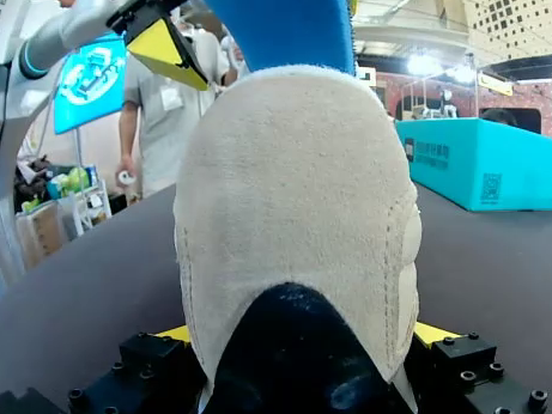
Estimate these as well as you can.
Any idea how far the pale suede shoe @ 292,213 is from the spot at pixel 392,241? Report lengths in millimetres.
26 millimetres
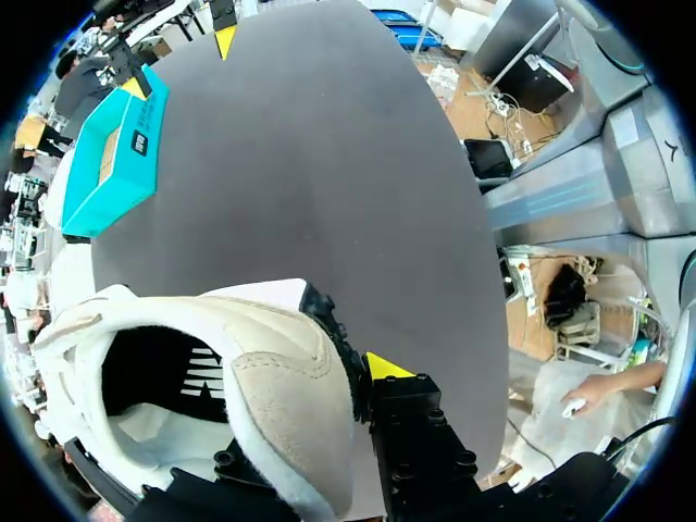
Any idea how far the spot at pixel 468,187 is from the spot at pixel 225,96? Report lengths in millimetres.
558 millimetres
